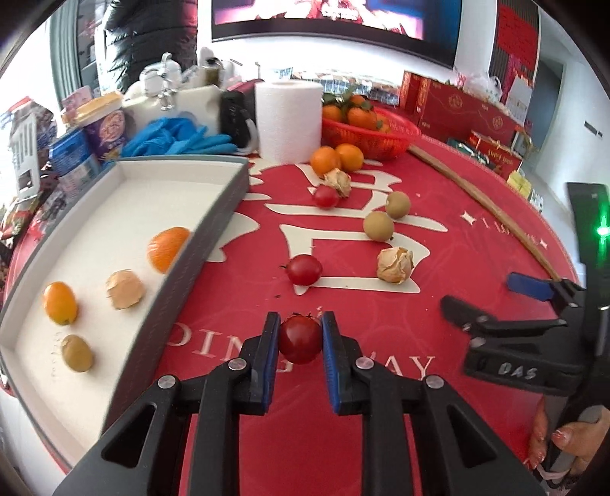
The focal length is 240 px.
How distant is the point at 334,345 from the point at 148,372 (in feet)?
0.356

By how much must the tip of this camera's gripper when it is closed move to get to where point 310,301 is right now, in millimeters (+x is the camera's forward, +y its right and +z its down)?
(24, 8, -8)

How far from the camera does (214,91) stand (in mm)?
232

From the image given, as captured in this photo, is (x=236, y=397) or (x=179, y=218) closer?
(x=236, y=397)

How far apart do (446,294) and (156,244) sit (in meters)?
0.221

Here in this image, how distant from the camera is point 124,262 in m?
0.163

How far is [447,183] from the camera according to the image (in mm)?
278

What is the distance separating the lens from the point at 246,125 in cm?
27.4

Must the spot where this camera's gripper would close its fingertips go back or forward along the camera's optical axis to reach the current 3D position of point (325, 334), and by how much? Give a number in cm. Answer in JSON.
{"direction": "back", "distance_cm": 3.1}

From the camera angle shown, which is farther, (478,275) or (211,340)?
(478,275)

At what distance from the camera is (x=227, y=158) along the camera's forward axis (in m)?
0.211

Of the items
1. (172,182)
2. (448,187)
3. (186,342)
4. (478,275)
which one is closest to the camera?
(186,342)

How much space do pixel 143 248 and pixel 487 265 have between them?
32.9 centimetres

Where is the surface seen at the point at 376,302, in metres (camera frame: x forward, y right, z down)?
(0.155, 0.054, 0.029)

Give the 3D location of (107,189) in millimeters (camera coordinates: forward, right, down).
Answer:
(220, -252, -94)

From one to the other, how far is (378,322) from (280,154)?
0.217 m

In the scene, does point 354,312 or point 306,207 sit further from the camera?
point 306,207

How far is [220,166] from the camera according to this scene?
0.714 ft

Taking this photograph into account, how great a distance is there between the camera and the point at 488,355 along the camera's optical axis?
8.1 cm

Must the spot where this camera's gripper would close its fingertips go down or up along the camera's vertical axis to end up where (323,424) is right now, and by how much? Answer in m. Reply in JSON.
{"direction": "down", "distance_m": 0.055}

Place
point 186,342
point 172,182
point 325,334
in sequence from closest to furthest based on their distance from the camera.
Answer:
point 325,334
point 186,342
point 172,182

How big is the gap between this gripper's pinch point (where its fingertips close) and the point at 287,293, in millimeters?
31

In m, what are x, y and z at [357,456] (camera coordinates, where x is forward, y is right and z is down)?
(0.092, 0.032, 0.107)

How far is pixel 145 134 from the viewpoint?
236 mm

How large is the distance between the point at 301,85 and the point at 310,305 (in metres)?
0.233

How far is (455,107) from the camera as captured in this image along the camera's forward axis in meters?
0.961

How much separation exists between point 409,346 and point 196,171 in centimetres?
25.7
